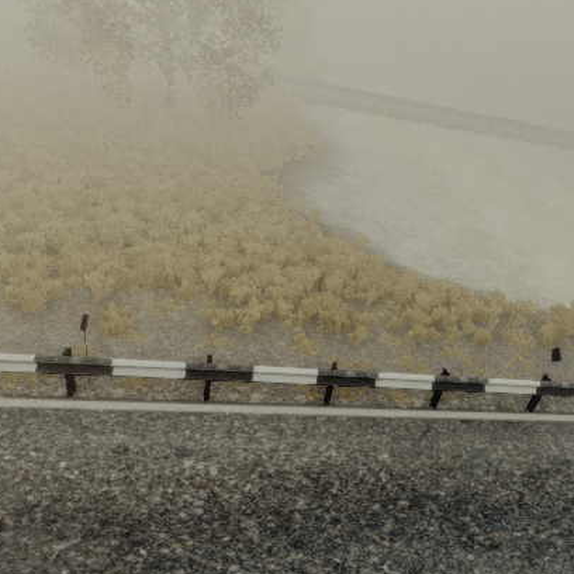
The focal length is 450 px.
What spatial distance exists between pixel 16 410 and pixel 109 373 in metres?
1.35

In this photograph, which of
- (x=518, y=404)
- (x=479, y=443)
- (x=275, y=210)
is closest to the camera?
(x=479, y=443)

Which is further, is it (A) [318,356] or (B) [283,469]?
(A) [318,356]

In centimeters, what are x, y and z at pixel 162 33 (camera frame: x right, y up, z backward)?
(-529, 1109, -1977)

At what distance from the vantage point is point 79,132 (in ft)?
61.1

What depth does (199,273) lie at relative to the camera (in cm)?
1146

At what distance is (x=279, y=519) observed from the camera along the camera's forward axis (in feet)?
19.8

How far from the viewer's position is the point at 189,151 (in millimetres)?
18435

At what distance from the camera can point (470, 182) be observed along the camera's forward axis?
22773 mm

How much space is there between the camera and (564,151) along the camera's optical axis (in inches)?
1370

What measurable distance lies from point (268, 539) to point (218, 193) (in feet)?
36.3

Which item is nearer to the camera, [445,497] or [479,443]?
[445,497]

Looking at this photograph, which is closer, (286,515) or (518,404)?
(286,515)

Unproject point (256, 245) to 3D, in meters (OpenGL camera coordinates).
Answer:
(-0.70, 1.10, -11.70)

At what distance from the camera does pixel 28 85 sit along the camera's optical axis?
23.2m

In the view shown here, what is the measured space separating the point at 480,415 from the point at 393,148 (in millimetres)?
21137

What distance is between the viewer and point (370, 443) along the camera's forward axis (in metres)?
7.19

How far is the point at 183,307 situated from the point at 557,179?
91.3 ft

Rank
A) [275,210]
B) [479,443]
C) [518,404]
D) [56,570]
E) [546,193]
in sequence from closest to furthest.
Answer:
[56,570], [479,443], [518,404], [275,210], [546,193]

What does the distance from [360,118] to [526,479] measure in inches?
1159

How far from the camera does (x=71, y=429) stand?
6990 mm

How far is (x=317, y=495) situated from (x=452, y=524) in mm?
1882
